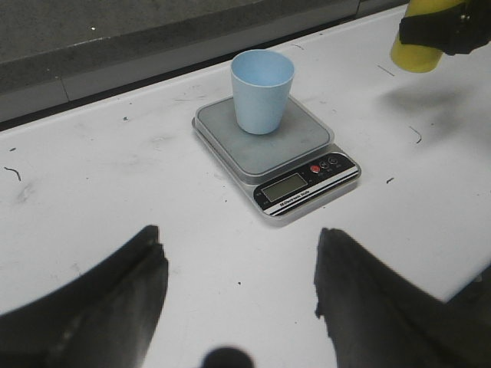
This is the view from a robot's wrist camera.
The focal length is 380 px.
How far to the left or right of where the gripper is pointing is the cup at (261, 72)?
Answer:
25 millimetres right, roughly.
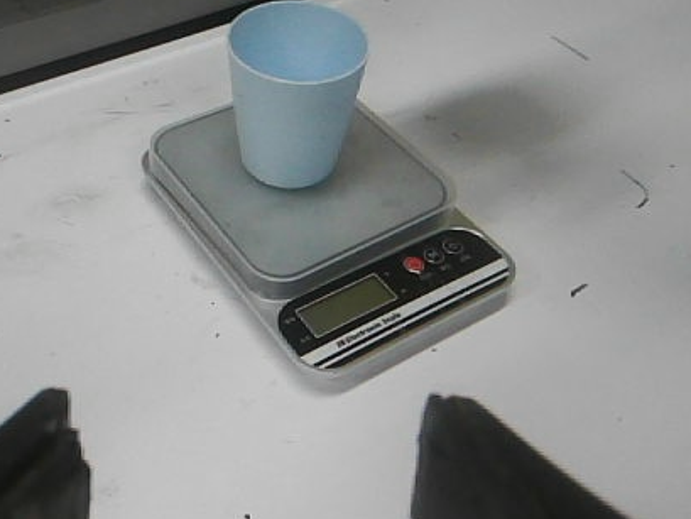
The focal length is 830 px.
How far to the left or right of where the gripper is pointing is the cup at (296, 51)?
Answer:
25 millimetres right, roughly.
